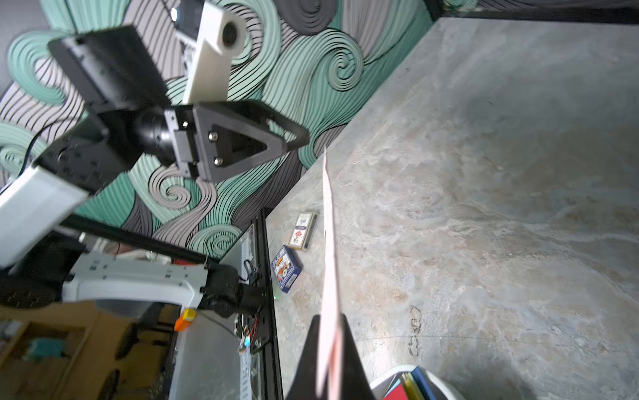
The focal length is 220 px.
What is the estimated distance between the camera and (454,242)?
30.9 cm

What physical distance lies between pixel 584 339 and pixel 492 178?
0.180m

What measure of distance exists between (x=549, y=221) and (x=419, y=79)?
369 mm

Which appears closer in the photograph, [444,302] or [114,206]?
[444,302]

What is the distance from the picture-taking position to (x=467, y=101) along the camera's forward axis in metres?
0.390

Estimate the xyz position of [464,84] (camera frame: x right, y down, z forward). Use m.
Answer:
(0.252, -0.192, 0.409)

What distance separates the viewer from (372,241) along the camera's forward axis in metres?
0.403

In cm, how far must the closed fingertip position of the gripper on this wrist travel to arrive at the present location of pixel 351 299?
31.1

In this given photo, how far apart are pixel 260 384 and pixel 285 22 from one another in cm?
72.9

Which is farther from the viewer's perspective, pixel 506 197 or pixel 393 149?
pixel 393 149

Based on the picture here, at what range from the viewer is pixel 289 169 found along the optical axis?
73.1 centimetres

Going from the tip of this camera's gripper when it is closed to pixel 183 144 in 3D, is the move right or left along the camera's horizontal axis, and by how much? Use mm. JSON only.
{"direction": "left", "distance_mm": 134}

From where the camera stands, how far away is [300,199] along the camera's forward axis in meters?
0.629

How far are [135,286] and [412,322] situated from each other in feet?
1.529

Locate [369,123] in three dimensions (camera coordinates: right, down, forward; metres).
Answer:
(0.110, -0.170, 0.556)

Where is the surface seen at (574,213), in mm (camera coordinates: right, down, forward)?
(262, 16, 236)

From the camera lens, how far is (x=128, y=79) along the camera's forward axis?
22.9 centimetres

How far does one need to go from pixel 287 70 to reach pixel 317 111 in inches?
5.02

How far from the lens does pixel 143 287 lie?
0.405 meters

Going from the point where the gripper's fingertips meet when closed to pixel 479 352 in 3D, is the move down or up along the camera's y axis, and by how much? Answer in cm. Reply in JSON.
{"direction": "down", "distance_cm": 10.7}

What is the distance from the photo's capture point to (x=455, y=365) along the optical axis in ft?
0.832

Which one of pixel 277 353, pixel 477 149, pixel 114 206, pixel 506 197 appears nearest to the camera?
pixel 506 197

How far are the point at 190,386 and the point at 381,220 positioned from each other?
0.711 meters

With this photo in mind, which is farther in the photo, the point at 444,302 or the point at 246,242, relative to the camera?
the point at 246,242

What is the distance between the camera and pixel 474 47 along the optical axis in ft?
1.411

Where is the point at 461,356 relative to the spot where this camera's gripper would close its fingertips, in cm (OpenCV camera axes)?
(15.3, 11.6, 15.8)

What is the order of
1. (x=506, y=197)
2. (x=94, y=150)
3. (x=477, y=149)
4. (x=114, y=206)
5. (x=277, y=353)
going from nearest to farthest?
(x=94, y=150) → (x=506, y=197) → (x=477, y=149) → (x=277, y=353) → (x=114, y=206)
